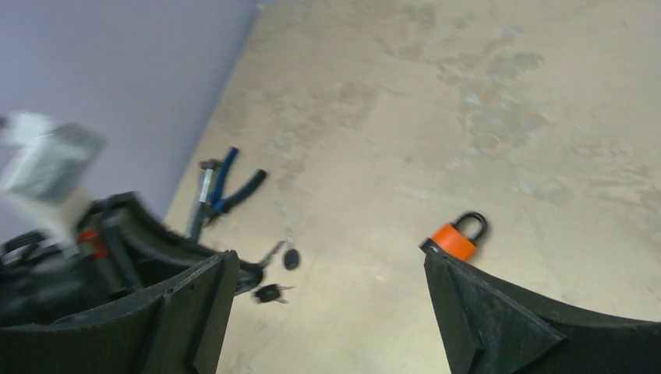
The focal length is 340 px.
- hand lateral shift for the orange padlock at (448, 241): right 12.4 cm
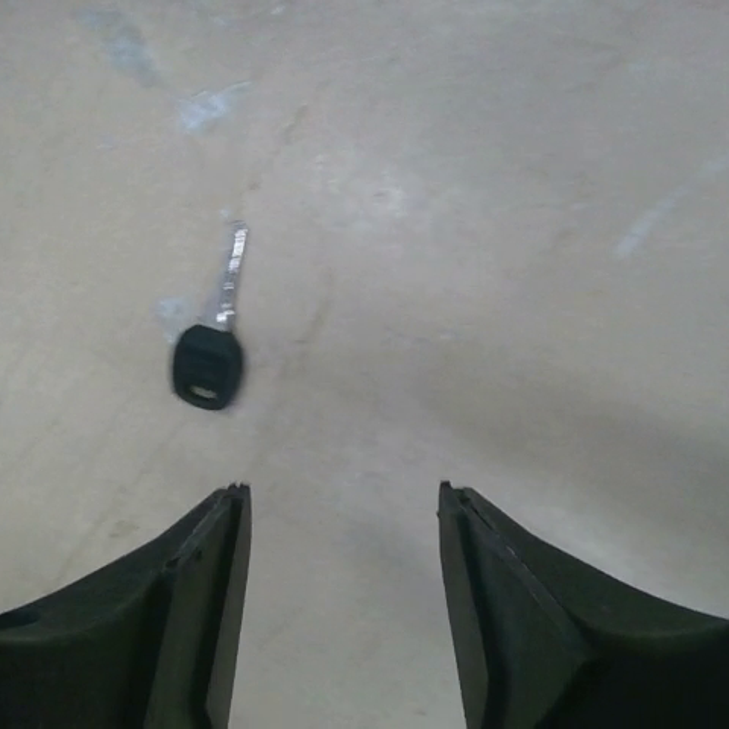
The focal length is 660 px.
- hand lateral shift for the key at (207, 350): left 4.7 cm
